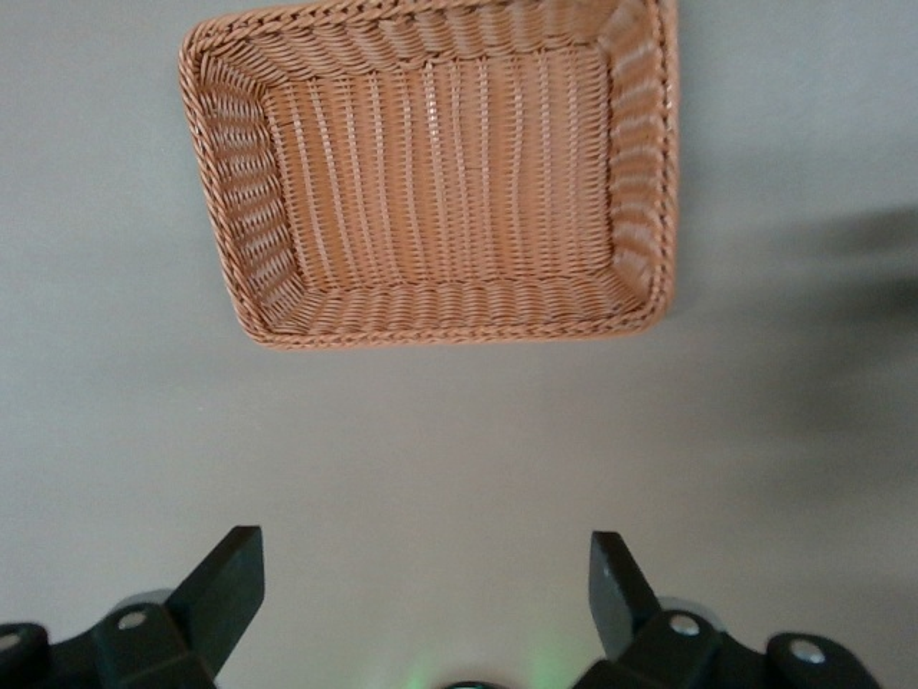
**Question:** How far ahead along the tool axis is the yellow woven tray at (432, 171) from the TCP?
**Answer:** about 30.8 centimeters

